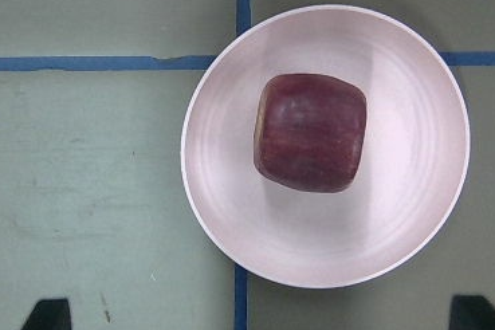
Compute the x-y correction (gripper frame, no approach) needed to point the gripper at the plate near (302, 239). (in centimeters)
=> Right: 4.6 centimetres and down: 7.9 centimetres.
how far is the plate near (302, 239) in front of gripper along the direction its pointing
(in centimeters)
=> 28.7 centimetres.
